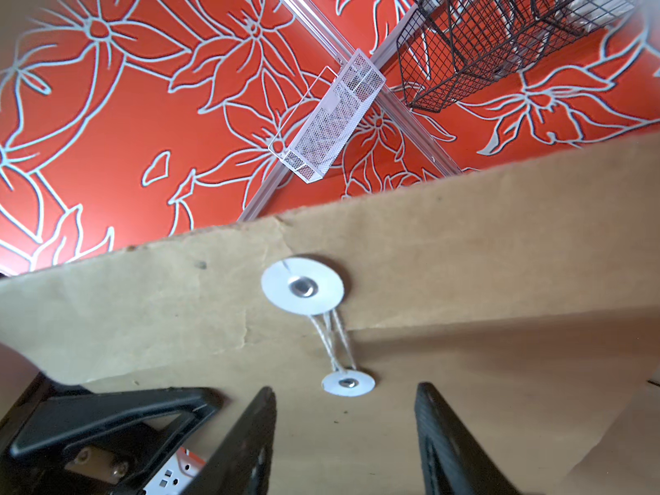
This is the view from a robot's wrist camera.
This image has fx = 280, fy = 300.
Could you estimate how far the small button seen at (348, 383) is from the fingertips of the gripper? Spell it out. four centimetres
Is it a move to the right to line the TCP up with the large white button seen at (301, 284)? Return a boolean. false
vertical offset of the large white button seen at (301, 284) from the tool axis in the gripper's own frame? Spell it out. up three centimetres
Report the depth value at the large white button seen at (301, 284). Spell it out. nine centimetres
